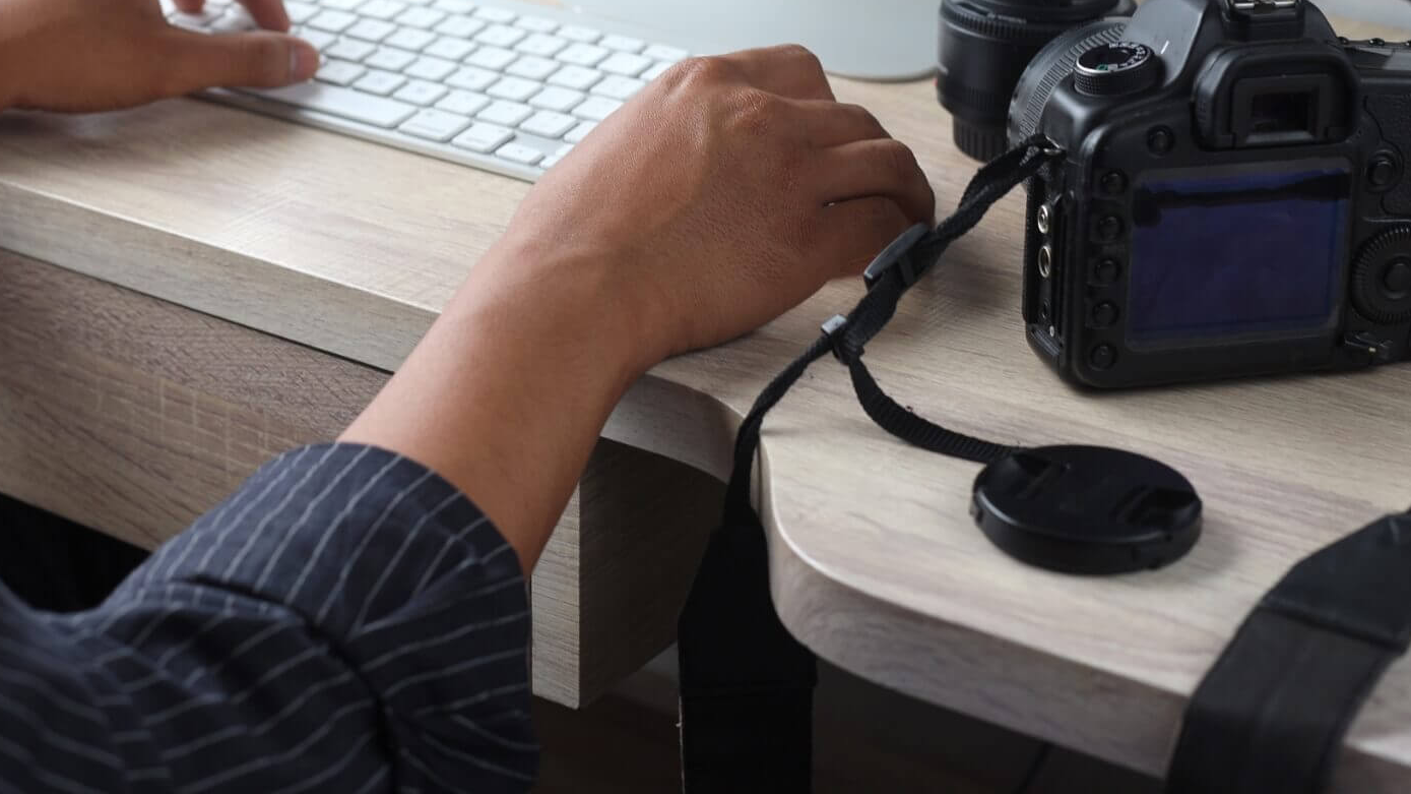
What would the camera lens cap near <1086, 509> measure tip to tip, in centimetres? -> It's about 6.5 centimeters long.
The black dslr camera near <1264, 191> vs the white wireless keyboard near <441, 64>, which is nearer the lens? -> The black dslr camera is the nearer one.
